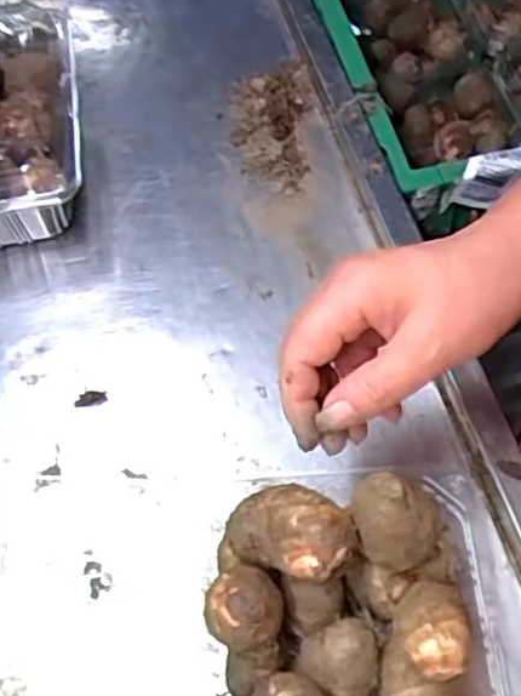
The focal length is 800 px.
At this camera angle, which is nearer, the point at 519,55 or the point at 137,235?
the point at 137,235

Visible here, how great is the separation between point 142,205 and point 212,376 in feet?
0.44

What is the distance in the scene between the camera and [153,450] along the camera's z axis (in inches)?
17.07

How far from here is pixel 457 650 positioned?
1.045ft

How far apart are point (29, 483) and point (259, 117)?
0.933 feet

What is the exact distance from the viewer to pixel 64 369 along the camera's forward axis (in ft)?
1.50

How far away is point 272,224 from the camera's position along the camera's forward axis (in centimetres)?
50.4

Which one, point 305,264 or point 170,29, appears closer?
point 305,264

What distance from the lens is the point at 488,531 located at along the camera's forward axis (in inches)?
15.80

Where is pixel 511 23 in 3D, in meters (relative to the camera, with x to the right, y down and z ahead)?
(0.250, -0.322, 0.783)

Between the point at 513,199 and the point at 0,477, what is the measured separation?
11.48 inches

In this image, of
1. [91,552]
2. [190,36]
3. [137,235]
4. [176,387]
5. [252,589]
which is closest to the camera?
[252,589]

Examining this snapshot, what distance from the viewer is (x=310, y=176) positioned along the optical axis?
51.9cm

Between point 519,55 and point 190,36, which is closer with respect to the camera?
point 190,36

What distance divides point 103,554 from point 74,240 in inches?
7.80

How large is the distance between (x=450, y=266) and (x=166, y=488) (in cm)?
19.4

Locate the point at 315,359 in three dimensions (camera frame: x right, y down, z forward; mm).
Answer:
(22, 5, 328)

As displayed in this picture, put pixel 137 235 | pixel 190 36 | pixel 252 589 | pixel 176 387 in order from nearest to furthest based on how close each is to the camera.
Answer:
1. pixel 252 589
2. pixel 176 387
3. pixel 137 235
4. pixel 190 36

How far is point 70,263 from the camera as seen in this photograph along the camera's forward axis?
499 mm

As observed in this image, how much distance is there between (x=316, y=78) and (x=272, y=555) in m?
0.35

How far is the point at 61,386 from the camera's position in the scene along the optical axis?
454mm

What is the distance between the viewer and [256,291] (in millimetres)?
480

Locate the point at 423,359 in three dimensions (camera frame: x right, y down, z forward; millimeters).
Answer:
(64, 4, 318)
